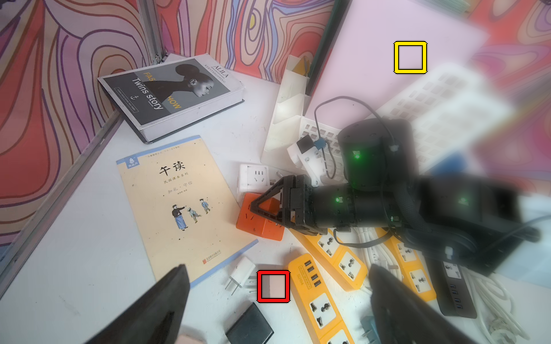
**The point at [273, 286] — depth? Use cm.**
Roughly 30.2cm.

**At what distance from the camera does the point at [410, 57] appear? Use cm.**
Roughly 31.0cm.

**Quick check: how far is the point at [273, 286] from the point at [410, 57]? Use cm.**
Roughly 40.8cm.

